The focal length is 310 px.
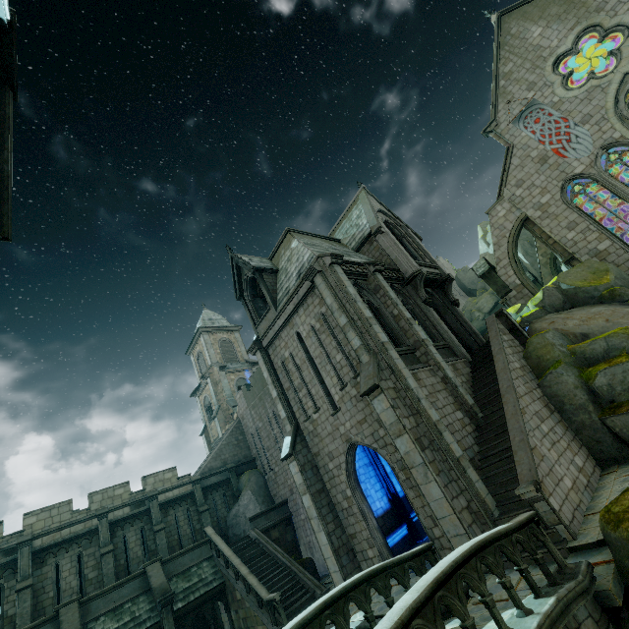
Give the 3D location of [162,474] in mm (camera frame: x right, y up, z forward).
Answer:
(-10758, -11315, 22281)

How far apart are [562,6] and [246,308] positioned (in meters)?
28.7

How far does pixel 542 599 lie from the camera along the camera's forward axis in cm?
554

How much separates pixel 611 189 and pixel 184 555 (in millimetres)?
32992

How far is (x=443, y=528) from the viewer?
32.1 ft

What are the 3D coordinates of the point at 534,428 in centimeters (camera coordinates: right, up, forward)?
(734, -380, 1052)

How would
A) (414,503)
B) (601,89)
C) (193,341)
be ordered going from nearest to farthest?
(414,503) → (601,89) → (193,341)

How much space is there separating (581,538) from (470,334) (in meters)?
13.4

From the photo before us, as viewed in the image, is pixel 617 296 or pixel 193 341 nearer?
pixel 617 296

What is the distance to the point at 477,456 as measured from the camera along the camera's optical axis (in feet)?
38.7

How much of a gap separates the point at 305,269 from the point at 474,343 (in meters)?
11.8

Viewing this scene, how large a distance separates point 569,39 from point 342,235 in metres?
19.0

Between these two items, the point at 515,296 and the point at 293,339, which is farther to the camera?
the point at 515,296

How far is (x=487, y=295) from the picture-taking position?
1736 inches

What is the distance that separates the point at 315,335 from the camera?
1574 centimetres

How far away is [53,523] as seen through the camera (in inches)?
706

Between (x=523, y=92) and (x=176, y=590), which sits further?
(x=523, y=92)

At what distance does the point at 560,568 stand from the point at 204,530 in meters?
18.7

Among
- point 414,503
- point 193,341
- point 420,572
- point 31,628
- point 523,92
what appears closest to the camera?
point 420,572

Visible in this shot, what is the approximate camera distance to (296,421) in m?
16.5

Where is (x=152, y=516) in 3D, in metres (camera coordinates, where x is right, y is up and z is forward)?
(-10.49, -13.10, 20.41)

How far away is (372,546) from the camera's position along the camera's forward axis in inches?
516

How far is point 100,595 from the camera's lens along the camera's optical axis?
15086 mm
